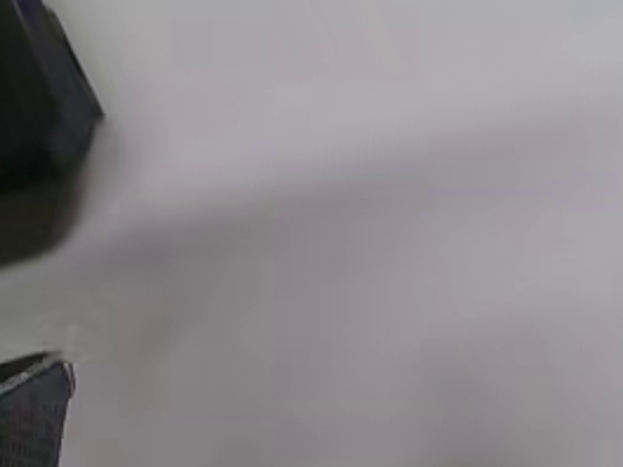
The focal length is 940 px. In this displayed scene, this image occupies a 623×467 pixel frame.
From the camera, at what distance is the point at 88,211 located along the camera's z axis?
193 millimetres

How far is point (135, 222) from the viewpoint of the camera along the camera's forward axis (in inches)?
7.60

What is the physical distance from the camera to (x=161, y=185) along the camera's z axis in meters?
0.199

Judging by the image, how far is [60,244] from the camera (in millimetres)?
188

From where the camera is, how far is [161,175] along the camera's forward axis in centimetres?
20.0

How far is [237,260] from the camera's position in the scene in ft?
0.633

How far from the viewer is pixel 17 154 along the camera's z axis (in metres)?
0.169
